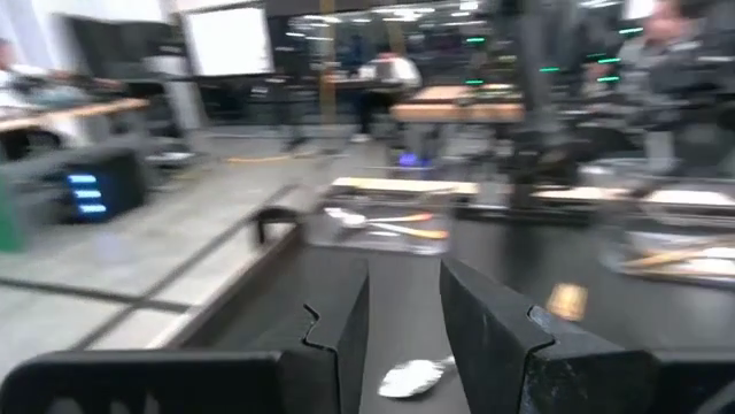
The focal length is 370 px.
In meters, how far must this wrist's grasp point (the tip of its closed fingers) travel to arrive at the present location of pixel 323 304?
0.040

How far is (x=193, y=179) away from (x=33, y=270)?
166.9 cm

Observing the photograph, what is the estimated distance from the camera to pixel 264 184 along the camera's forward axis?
135.58 inches

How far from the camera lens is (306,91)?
4.203m

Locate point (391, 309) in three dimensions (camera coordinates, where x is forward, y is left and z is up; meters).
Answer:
(0.438, -0.023, -0.116)

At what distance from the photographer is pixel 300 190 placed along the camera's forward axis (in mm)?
3248

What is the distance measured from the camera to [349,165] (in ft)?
12.447

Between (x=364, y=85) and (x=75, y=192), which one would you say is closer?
(x=75, y=192)

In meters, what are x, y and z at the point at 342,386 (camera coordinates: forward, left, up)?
(0.063, 0.005, -0.030)

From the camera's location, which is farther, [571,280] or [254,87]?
[254,87]

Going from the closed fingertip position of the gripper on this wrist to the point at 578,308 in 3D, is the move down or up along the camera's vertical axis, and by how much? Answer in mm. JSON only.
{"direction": "down", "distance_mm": 92}

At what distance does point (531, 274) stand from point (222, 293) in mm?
396

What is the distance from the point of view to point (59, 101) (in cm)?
274.4

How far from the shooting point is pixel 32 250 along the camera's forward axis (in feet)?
8.215

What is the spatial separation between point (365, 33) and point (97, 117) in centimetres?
256.3

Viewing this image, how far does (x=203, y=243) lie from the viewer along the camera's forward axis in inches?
95.79

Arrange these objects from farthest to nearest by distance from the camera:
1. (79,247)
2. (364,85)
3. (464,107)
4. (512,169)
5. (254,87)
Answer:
1. (254,87)
2. (364,85)
3. (79,247)
4. (464,107)
5. (512,169)

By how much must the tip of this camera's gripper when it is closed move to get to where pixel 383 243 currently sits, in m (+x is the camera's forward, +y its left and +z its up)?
(0.470, -0.008, -0.031)

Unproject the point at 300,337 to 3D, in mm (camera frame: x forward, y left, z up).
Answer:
(62, 12, -21)

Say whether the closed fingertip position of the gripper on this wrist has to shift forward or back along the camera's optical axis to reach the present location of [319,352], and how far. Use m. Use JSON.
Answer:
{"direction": "back", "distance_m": 0.054}

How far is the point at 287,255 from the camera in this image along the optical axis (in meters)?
0.571

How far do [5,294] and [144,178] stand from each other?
132.4cm

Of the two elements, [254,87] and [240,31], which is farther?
[254,87]

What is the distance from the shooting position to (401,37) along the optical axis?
12.395 feet

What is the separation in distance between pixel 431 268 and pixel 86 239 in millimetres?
2969

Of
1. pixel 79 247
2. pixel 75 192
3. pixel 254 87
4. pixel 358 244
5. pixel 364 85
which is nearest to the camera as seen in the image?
pixel 358 244

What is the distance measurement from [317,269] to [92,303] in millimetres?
1952
